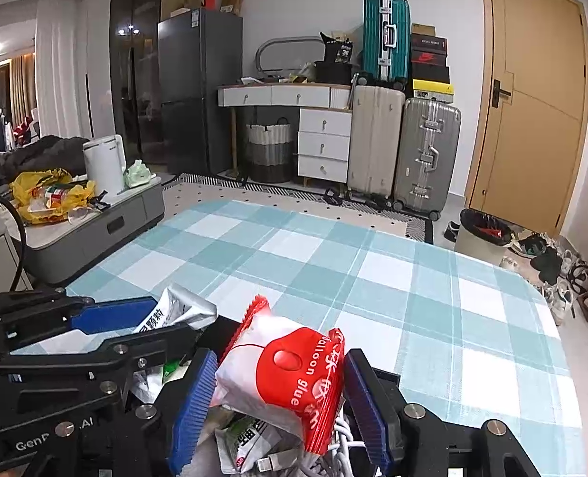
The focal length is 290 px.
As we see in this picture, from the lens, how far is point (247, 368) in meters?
0.11

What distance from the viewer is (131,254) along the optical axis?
40.4 cm

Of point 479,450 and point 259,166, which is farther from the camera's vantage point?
point 259,166

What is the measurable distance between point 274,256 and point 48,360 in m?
0.34

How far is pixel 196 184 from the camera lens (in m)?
2.09

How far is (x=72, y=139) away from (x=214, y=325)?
2.08 m

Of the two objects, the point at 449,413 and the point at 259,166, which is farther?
the point at 259,166

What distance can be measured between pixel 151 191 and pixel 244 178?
3.915ft

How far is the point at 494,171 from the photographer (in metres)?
1.79

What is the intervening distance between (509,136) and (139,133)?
320.6 cm

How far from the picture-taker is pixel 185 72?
1898mm

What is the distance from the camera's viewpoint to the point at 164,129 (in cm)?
222.9

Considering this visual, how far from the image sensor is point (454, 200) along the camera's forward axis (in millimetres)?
2006

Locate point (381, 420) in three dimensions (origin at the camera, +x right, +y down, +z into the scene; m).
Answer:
(0.025, 0.049, 0.066)

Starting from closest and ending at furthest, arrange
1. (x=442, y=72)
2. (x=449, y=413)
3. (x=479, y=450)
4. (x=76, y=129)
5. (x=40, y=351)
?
(x=479, y=450) < (x=449, y=413) < (x=40, y=351) < (x=442, y=72) < (x=76, y=129)

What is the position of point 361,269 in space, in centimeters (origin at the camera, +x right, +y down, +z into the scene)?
(9.4, 4.2, 39.5)

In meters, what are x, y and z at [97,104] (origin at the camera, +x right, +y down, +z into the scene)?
(-2.050, -1.552, 2.374)

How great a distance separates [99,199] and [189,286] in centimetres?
72.8

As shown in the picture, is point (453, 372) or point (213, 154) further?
point (213, 154)

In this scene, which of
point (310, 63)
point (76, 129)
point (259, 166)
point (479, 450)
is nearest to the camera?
point (479, 450)

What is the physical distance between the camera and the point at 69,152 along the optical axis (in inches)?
54.31

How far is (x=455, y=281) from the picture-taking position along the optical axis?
1.249ft

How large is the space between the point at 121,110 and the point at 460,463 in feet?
10.76
